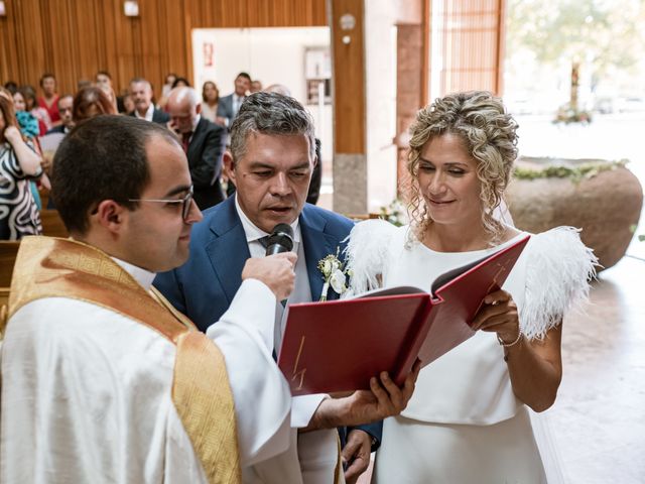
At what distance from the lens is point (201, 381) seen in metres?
1.25

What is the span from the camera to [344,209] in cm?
811

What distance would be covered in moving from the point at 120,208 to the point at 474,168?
1.00m

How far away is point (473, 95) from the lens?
1960 mm

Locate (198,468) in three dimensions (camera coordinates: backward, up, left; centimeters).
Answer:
(-125, -42, 23)

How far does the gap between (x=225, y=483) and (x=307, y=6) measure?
13372 mm

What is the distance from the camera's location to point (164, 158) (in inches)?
56.6

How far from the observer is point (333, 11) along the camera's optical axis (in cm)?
738

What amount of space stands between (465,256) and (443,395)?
0.40m

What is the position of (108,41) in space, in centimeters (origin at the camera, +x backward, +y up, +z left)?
(-1431, 425, 455)

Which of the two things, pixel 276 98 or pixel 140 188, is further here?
pixel 276 98

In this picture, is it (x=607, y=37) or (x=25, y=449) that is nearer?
(x=25, y=449)

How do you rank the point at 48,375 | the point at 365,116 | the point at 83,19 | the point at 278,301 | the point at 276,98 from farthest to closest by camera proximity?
1. the point at 83,19
2. the point at 365,116
3. the point at 276,98
4. the point at 278,301
5. the point at 48,375

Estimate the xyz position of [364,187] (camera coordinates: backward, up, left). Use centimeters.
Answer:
(-789, 64, -49)

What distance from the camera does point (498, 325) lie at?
164cm

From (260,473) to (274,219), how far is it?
734 millimetres

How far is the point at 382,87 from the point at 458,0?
1.75m

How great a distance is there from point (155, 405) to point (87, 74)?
14583 millimetres

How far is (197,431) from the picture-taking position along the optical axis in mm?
1243

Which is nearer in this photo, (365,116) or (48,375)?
(48,375)

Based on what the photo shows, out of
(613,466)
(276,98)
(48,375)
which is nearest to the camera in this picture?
(48,375)

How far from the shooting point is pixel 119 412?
1212 mm

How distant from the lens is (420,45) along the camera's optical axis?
9180mm
